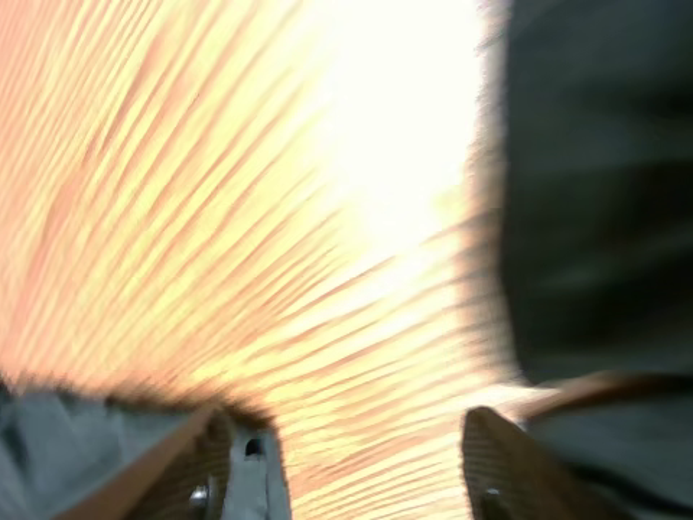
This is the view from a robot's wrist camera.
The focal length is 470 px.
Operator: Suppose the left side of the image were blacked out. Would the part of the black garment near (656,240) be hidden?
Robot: no
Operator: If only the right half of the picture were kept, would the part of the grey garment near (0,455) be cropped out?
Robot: yes
